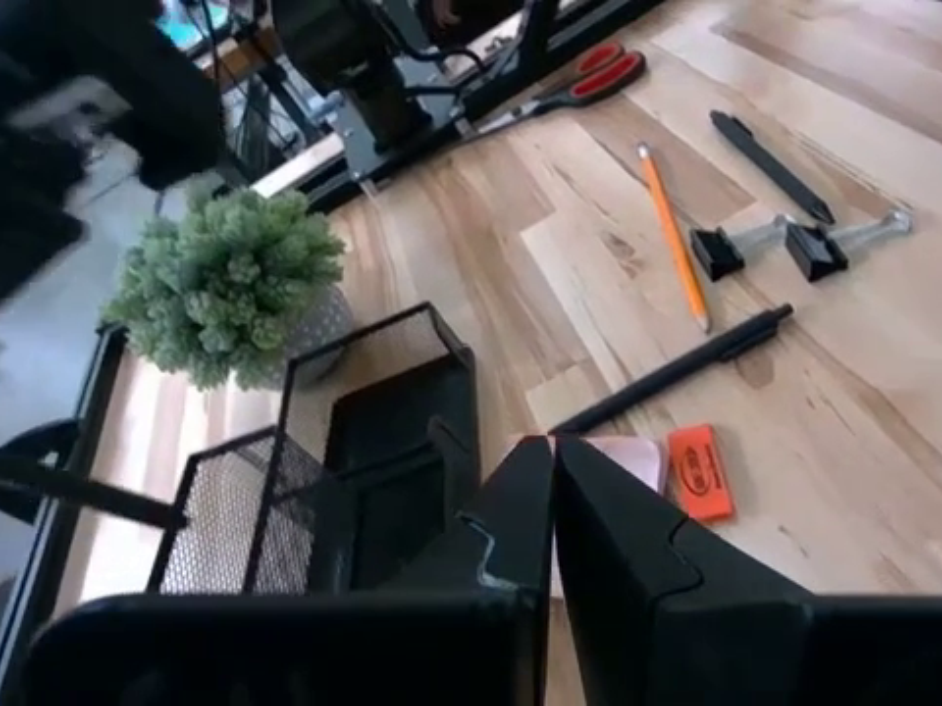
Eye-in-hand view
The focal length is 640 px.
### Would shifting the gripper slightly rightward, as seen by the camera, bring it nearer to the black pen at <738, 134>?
Yes

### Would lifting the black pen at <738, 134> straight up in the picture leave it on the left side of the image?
No

